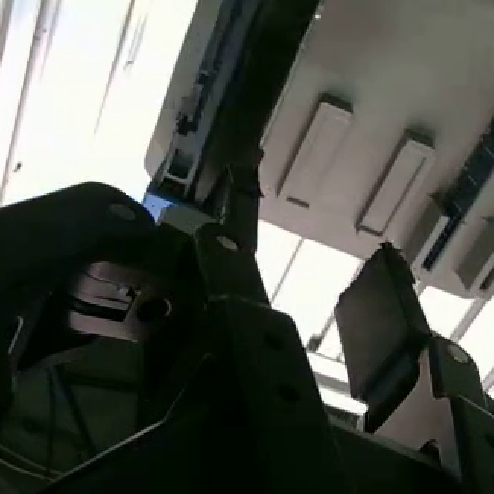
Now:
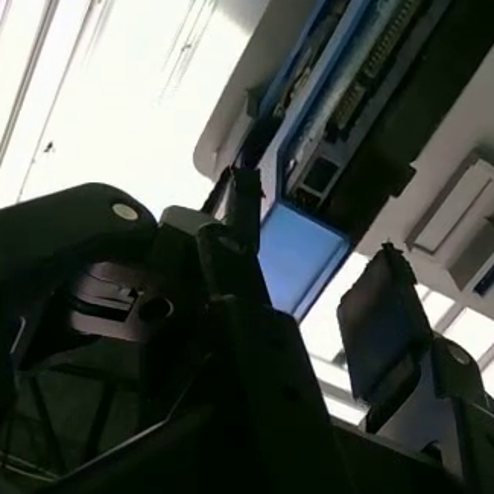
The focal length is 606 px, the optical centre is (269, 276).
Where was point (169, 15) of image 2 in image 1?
[106, 37]
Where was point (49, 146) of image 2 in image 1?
[18, 166]
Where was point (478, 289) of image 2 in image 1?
[426, 265]
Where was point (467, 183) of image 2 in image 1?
[402, 163]
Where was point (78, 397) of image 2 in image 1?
[116, 412]
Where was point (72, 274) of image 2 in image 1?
on the gripper
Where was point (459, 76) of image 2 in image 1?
[280, 63]
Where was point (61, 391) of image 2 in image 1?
[99, 407]
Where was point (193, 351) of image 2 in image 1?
on the gripper
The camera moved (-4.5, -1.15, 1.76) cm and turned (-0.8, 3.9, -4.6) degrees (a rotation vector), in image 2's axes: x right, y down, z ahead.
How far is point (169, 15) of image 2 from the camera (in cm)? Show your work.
Match in image 1: (106, 37)
Lens distortion: small
Corrected for the turn = (106, 37) rotated by (0.8, -3.9, 4.6) degrees = (81, 8)
Parallax in x = 81 − 169 = -88 px
Pixels from centre = 81 − 269 = -188 px
Depth = (focal length × move right − pixels from centre × move ahead) / parallax = (606 × (-4.5) − (-188) × 1.76) / (-88) = (-2727 − (-330.88)) / (-88) = -2396.12 / (-88) = 27.2 cm
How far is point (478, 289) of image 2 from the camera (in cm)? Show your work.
Match in image 1: (426, 265)
Lens distortion: small
Corrected for the turn = (426, 265) rotated by (0.8, -3.9, 4.6) degrees = (383, 268)
Parallax in x = 383 − 478 = -95 px
Pixels from centre = 383 − 269 = 114 px
Depth = (focal length × move right − pixels from centre × move ahead) / parallax = (606 × (-4.5) − 114 × 1.76) / (-95) = (-2727 − 200.64) / (-95) = -2927.64 / (-95) = 30.8 cm
